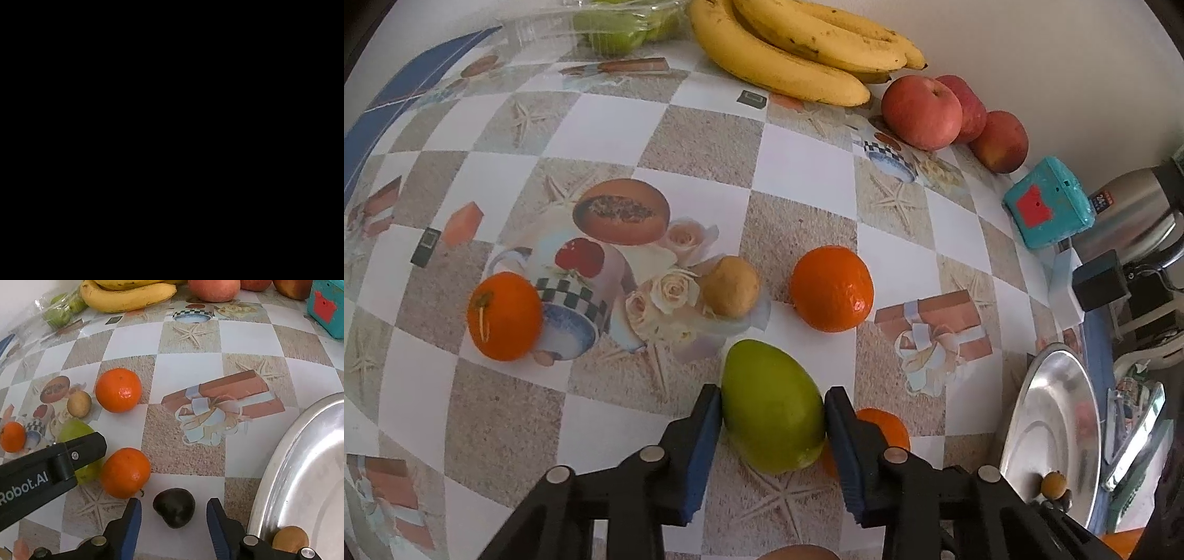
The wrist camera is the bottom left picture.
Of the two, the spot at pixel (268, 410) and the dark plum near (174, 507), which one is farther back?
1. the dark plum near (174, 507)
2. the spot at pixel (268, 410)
2
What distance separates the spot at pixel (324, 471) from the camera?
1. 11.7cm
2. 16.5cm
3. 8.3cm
1
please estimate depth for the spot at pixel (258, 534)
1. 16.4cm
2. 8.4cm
2
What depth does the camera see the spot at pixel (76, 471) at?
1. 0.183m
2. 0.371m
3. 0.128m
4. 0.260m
3
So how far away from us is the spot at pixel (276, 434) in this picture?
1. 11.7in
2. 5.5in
2
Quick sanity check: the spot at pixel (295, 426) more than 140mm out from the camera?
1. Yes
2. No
2
